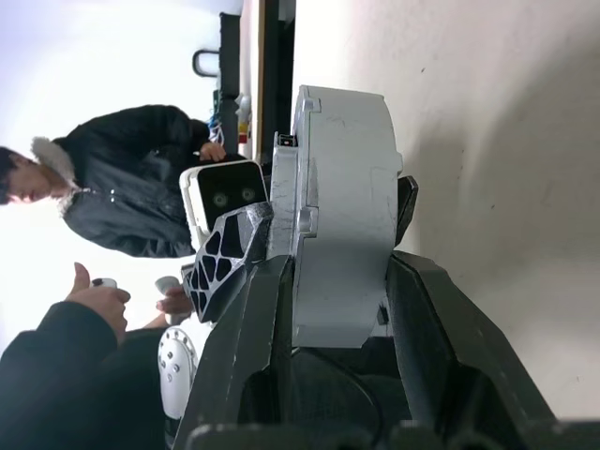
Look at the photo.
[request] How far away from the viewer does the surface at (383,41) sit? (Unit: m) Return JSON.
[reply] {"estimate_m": 0.268}
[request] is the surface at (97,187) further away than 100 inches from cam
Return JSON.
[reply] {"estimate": false}
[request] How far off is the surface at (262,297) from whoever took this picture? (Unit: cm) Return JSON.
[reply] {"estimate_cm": 7.3}
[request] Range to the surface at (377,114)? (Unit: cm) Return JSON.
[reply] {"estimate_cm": 10.6}
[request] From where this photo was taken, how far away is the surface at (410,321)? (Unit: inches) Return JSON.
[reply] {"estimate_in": 3.1}
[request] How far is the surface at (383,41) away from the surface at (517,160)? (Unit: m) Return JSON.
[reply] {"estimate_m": 0.160}
